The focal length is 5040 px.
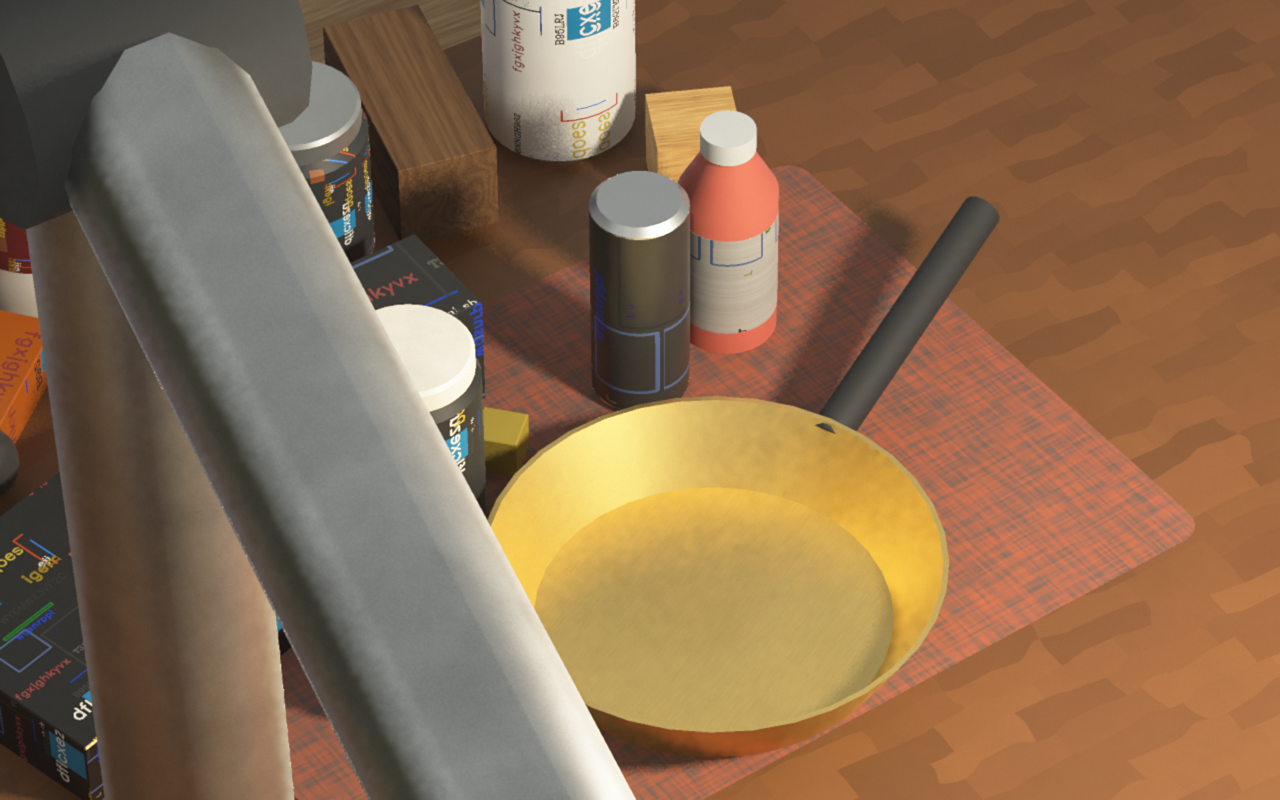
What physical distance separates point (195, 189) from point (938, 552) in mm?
814

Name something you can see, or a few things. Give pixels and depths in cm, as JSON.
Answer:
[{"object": "pan", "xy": [738, 549], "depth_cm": 263.6}, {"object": "bottle", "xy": [731, 237], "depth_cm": 269.1}]

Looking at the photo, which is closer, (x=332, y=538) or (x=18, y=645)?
(x=332, y=538)

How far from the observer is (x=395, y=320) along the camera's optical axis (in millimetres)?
2587

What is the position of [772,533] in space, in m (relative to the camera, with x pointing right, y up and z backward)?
(0.069, -0.070, -2.644)

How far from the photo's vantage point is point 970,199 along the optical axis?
2729 millimetres

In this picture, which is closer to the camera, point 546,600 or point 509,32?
point 546,600

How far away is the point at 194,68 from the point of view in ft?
6.16

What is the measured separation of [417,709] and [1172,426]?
1.04 metres

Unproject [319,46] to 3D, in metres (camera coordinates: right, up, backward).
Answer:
(-0.279, 0.308, -4.389)

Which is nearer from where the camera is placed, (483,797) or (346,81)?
(483,797)

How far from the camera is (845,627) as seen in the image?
102.16 inches

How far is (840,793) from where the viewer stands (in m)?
2.52

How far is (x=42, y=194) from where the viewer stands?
188.6cm

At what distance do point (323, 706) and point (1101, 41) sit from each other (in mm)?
1260

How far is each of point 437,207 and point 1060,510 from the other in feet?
1.31

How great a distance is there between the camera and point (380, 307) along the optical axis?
8.769ft

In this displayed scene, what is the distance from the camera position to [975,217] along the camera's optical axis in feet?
8.92
